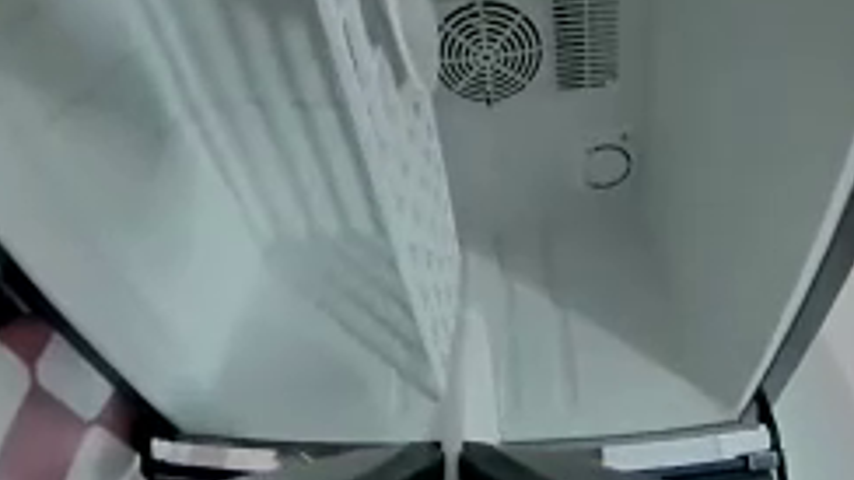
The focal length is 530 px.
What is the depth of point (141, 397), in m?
0.34
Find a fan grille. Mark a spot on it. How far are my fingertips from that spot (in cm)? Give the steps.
Where the fingertips would meet: pixel (486, 435), depth ≈ 11.0 cm
Fan grille: pixel (488, 40), depth ≈ 36.0 cm
Ahead = object depth − fingertip depth = 36.0 − 11.0 = 25.0 cm
Right of the fingertips ≈ 1.8 cm
Down from the fingertips ≈ -16.0 cm
Straight-line distance = √(ahead² + right² + down²) = √(25.0² + 1.8² + (-16.0)²) = 29.7 cm
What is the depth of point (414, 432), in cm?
34.4
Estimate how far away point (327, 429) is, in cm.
35.8
